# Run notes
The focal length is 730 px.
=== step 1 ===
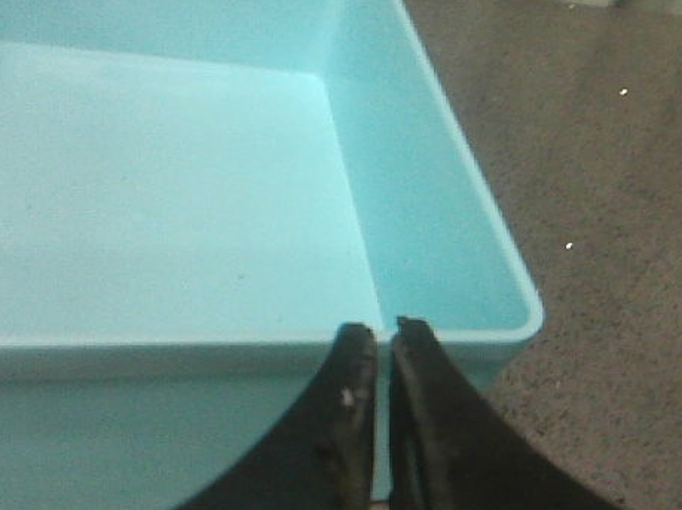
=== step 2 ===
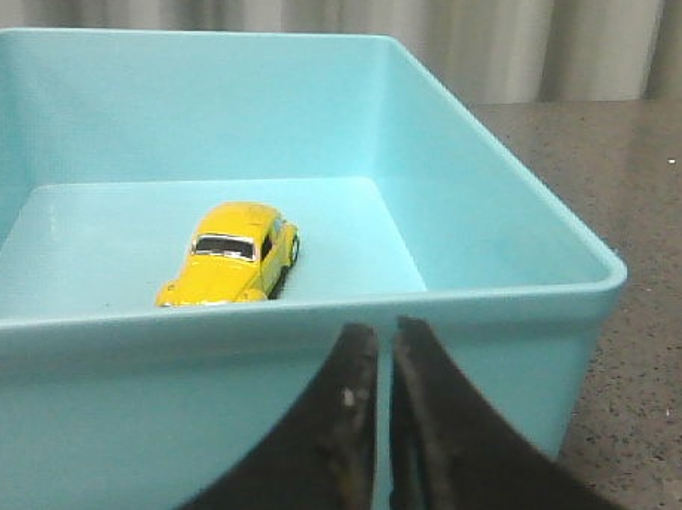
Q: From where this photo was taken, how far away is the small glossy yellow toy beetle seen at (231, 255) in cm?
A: 34.2 centimeters.
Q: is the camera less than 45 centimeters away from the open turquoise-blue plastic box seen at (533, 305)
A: Yep.
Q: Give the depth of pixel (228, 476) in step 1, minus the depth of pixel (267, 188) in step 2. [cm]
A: -41.5 centimeters.
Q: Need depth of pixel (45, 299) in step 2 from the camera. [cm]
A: 36.3 centimeters.
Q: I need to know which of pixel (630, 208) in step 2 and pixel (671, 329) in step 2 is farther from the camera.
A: Pixel (630, 208) in step 2.
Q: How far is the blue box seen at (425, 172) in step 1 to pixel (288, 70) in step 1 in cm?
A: 20.4 centimeters.
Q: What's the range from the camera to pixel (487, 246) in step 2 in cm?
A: 30.7 centimeters.
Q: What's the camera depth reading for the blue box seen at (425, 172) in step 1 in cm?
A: 30.6 centimeters.
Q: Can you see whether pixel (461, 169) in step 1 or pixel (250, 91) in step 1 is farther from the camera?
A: Pixel (250, 91) in step 1.
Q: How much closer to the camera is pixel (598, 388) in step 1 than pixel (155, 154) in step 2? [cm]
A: 12.7 centimeters.
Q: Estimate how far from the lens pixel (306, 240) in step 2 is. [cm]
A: 42.6 centimeters.
